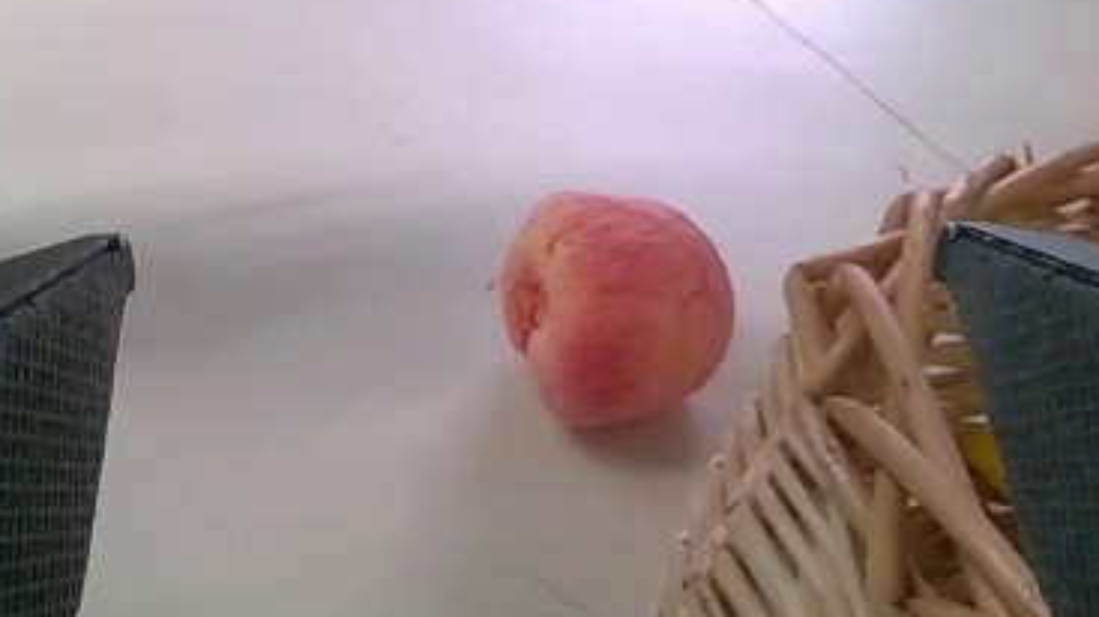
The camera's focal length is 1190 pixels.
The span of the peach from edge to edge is 0.059 m.
